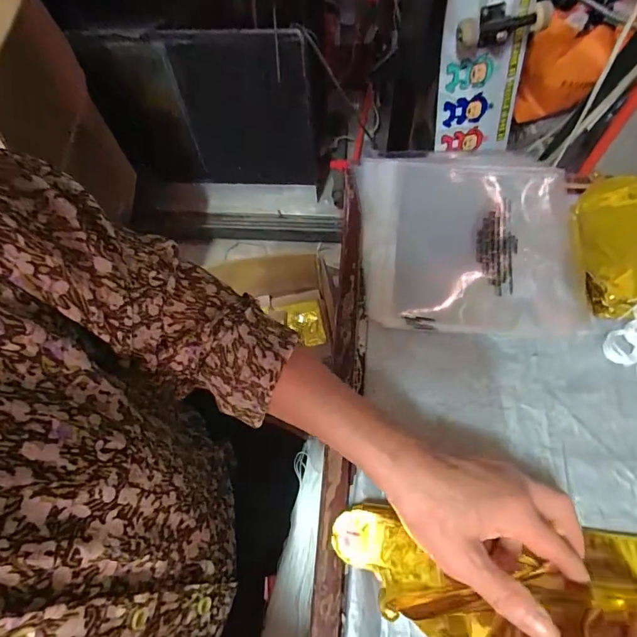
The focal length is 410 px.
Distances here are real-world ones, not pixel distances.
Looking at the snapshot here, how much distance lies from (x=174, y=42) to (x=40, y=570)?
1.059 metres

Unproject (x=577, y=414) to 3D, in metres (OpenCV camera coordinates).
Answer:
(0.237, 0.087, 0.377)

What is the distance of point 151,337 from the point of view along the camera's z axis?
299 millimetres

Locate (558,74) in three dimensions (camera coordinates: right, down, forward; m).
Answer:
(0.687, -0.700, 1.185)

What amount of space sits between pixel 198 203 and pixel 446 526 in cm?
120.0

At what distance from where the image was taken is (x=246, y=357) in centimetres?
29.8

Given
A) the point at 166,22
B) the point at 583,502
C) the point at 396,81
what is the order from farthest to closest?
the point at 396,81, the point at 166,22, the point at 583,502

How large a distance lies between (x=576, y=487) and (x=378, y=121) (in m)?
1.440

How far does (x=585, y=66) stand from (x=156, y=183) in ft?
4.168

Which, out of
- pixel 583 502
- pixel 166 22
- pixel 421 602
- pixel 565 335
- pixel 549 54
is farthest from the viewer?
pixel 549 54

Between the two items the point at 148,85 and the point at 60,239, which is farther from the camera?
the point at 148,85

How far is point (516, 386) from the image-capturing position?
0.391 metres

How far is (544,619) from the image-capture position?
25.2 cm

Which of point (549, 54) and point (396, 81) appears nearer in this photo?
point (549, 54)

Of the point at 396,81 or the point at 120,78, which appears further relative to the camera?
the point at 396,81

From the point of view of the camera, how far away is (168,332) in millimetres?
301

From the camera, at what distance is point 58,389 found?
22.6 cm

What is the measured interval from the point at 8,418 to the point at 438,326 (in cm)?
34.6

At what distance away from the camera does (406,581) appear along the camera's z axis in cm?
30.9

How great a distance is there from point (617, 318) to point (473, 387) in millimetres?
168

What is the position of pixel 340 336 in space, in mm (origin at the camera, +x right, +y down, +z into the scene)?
(21, 17, 403)

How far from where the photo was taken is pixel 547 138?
1.148m

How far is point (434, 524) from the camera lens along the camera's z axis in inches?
10.18
